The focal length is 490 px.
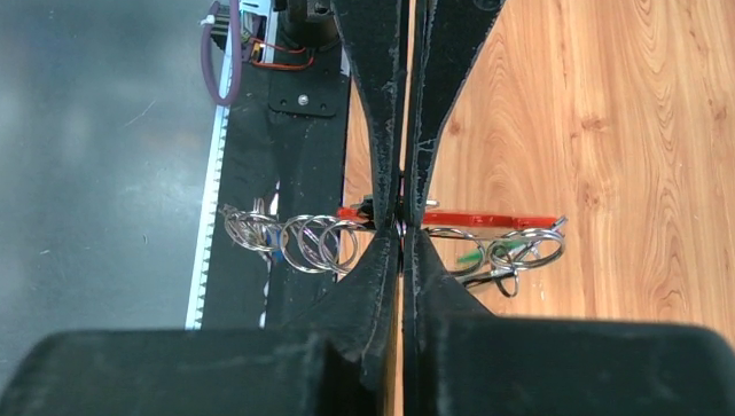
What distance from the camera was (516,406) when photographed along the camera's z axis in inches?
1.22

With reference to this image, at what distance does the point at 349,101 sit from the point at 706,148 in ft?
1.427

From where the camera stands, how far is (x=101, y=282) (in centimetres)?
45.3

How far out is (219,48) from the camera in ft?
1.674

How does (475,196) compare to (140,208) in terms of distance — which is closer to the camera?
(140,208)

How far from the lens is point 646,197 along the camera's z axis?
0.540m

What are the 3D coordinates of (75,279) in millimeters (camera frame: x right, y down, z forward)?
(-256, 62, 451)

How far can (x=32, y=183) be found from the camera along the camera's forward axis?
1.517ft

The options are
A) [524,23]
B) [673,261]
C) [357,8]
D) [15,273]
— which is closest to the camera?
[357,8]

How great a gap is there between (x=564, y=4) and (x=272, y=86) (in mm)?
371

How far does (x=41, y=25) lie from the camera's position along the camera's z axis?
49.2 centimetres

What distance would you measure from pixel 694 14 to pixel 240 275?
0.646 metres

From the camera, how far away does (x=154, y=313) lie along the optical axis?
45.4cm

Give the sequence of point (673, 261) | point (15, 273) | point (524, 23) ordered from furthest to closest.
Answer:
point (524, 23) → point (673, 261) → point (15, 273)

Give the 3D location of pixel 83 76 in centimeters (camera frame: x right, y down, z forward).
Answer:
(-27.5, -12.9, 48.7)

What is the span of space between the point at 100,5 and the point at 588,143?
0.543 meters

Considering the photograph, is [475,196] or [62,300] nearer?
[62,300]

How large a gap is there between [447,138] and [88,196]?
352 mm

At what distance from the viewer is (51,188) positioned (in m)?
0.464

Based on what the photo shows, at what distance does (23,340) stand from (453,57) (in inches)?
18.64

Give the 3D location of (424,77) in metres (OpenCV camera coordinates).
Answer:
(0.013, -0.030, 0.112)

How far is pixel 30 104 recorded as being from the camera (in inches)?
18.72

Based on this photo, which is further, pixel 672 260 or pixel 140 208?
pixel 672 260
